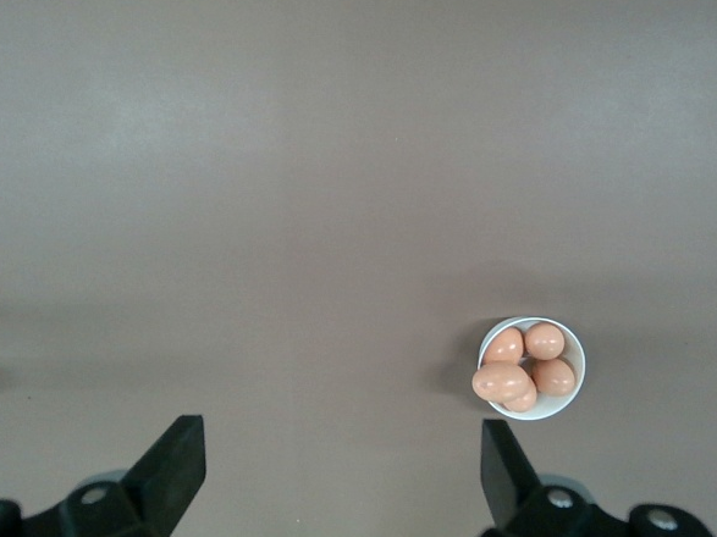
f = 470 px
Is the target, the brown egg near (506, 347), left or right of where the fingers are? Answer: right
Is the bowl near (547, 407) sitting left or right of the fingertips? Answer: right
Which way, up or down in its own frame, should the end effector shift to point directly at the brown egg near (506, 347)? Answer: down
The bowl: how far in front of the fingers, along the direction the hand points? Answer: around 34.8 centimetres
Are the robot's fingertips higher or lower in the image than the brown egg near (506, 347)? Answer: lower
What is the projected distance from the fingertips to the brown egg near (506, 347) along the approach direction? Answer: around 34.4 centimetres
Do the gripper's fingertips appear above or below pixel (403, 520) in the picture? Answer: above
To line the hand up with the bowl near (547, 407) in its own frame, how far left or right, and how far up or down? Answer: 20.5 centimetres to the right and 15.1 centimetres down
